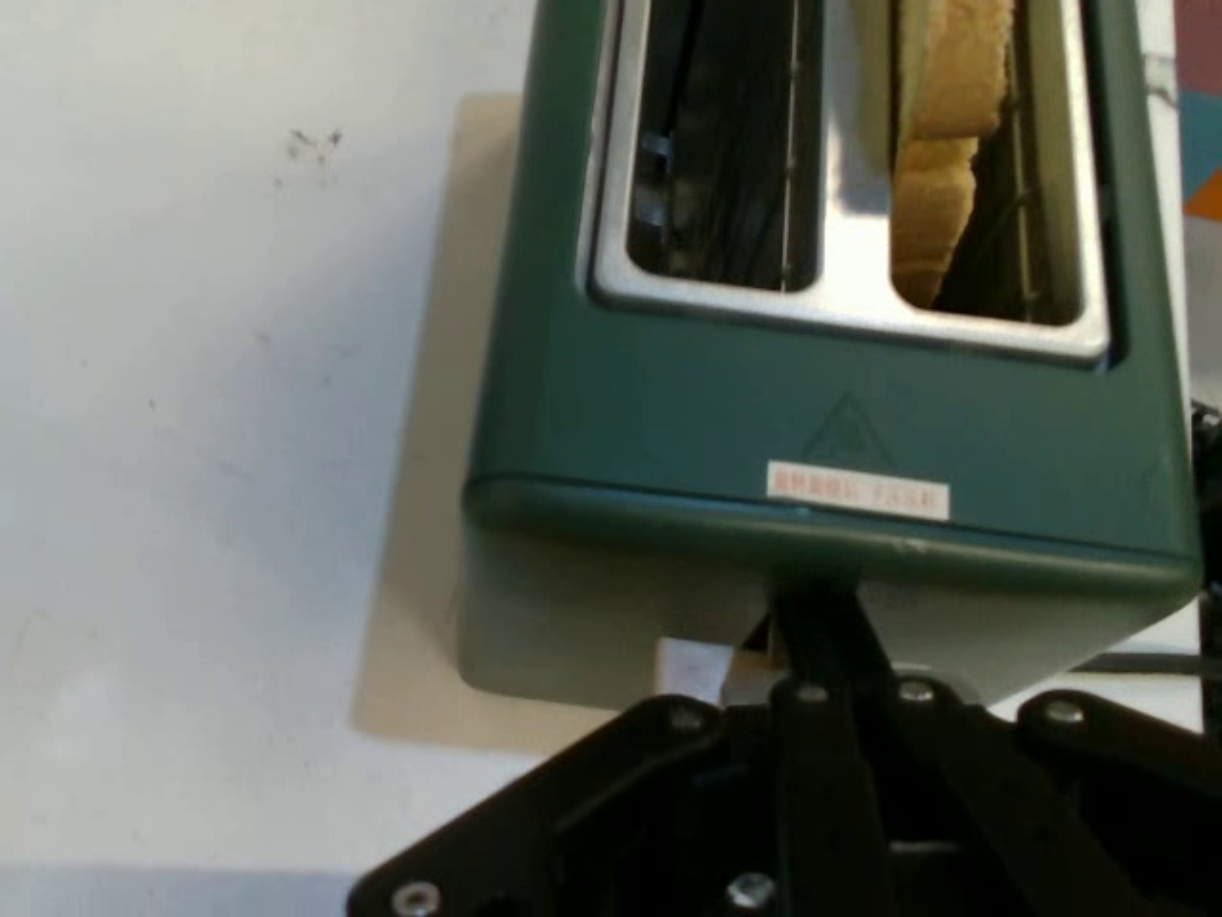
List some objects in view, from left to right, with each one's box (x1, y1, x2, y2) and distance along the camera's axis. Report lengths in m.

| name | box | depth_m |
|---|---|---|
| green toaster | [458, 0, 1199, 707] | 0.194 |
| bread slice | [892, 0, 1014, 308] | 0.194 |

